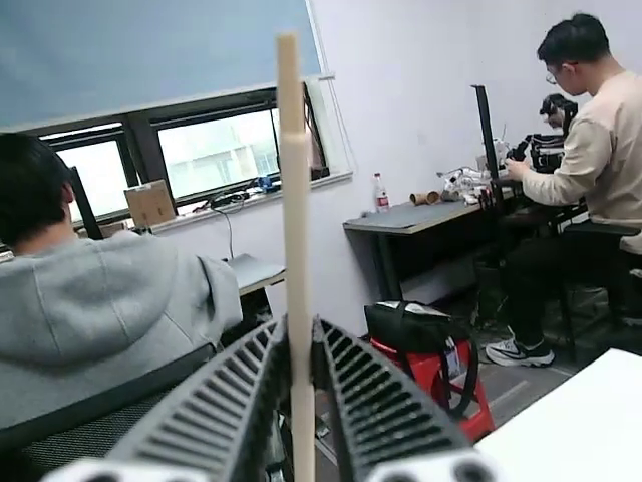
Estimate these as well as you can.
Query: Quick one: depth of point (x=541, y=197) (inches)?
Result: Roughly 64.2 in from the viewpoint.
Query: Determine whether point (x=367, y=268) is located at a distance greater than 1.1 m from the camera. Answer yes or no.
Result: Yes.
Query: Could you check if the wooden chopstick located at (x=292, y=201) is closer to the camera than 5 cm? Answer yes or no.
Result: No.
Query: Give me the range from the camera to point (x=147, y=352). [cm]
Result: Maybe 78.8 cm.
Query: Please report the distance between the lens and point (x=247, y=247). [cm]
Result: Maybe 220.5 cm.
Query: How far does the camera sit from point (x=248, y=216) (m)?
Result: 2.195 m.
